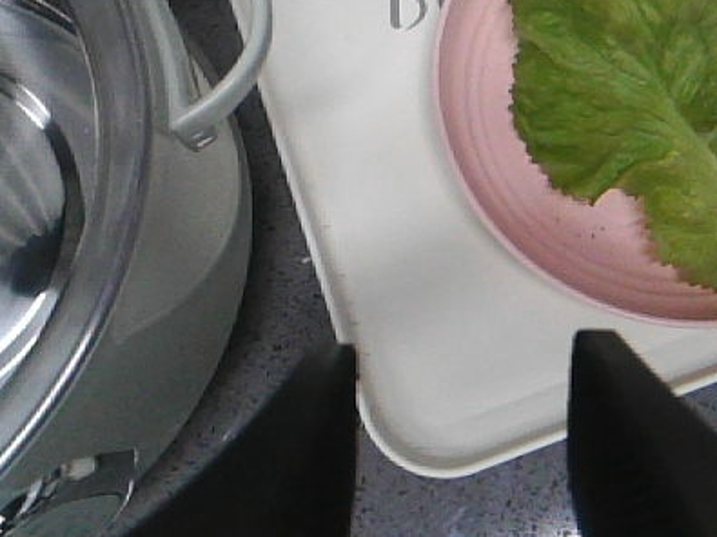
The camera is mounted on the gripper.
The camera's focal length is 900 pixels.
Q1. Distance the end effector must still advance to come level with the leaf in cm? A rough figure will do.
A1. 24 cm.

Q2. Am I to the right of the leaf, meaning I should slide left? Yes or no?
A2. No.

